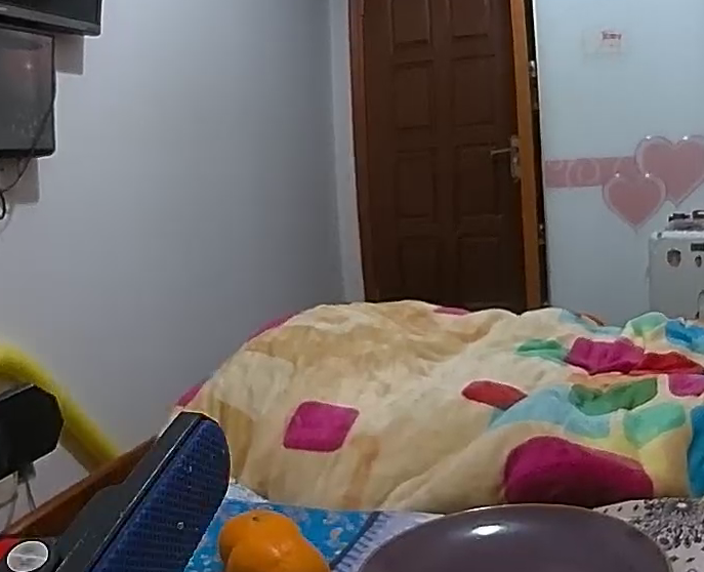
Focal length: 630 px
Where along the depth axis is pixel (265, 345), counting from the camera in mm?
1014
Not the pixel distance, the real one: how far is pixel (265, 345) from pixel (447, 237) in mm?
2034
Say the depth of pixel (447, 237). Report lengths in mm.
2936
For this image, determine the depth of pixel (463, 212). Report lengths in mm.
2885
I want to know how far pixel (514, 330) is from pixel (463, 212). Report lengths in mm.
1827
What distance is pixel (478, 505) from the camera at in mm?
623
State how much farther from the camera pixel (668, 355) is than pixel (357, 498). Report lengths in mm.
336
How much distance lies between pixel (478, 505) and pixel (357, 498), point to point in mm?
141
